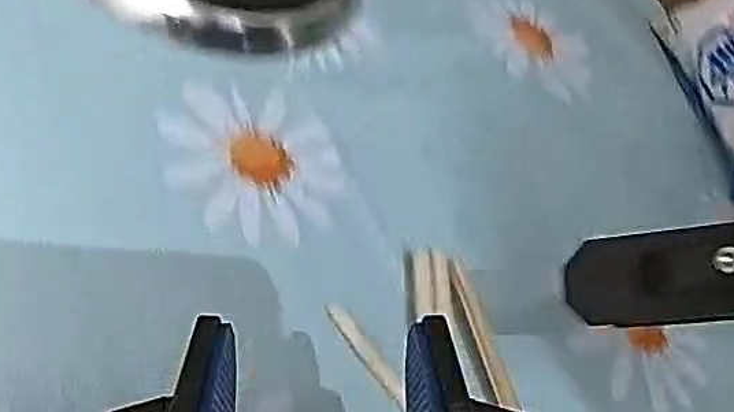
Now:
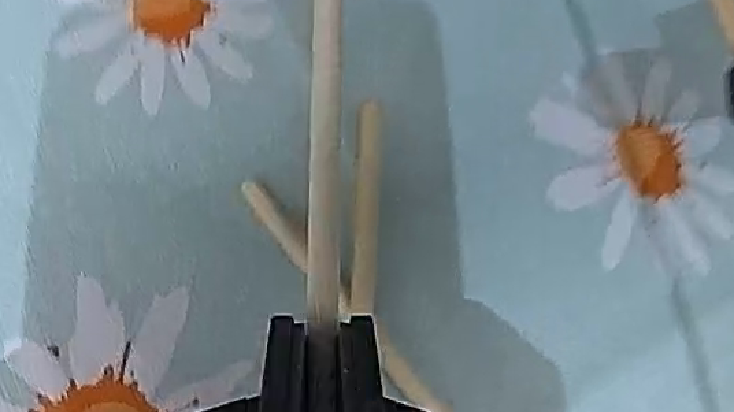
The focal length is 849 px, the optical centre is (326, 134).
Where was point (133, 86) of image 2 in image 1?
[235, 218]
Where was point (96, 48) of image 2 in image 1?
[200, 181]
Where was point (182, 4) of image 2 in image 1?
[271, 157]
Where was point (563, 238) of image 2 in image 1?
[580, 377]
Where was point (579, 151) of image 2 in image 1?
hidden
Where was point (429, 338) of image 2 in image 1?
out of view
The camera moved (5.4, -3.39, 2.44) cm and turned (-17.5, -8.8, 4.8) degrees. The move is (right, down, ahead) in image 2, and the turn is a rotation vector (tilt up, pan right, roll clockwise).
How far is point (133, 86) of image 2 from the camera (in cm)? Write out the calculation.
Same point in image 1: (235, 218)
Lens distortion: small
Without the rotation = (235, 218) rotated by (17.5, 8.8, -4.8) degrees = (363, -42)
Shift in x = 363 - 133 = 230 px
Pixels from centre = 363 - 326 = 37 px
Depth = (focal length * move right - pixels from centre * move ahead) / shift = (849 * 5.4 - 37 * 2.44) / 230 = (4584.6 - 90.28) / 230 = 4494.32 / 230 = 19.5 cm
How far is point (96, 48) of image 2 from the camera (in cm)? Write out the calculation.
Same point in image 1: (200, 181)
Lens distortion: too large to triangulate
Depth by eye ~ 19.6 cm
